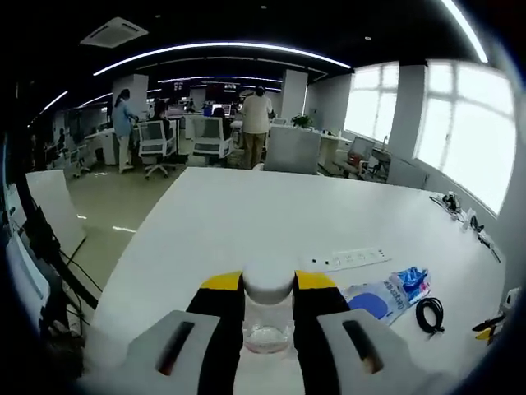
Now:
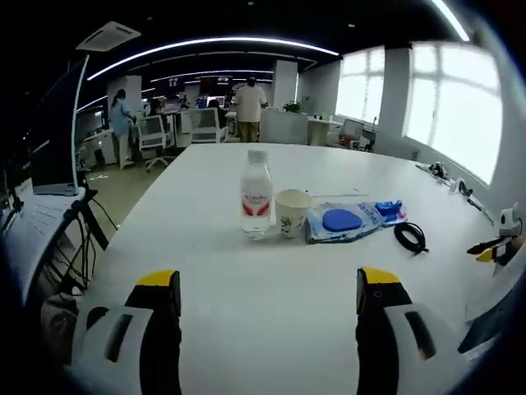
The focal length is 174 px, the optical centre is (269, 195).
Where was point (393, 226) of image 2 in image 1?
[415, 304]
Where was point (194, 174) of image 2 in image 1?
[186, 223]
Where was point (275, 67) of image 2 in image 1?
[285, 77]
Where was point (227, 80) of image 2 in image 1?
[234, 87]
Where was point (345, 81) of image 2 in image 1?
[356, 96]
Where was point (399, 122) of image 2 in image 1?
[410, 143]
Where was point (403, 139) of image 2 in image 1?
[413, 161]
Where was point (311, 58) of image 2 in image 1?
[321, 70]
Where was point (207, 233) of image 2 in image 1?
hidden
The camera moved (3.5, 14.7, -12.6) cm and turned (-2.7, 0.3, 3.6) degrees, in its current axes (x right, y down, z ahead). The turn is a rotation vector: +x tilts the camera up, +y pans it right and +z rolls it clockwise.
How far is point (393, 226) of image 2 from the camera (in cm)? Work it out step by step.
Same point in image 1: (415, 304)
Lens distortion: too large to triangulate
Depth by eye ≈ 38.5 cm
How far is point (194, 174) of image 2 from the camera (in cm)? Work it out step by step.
Same point in image 1: (186, 223)
Lens distortion: too large to triangulate
Depth by eye ≈ 57.8 cm
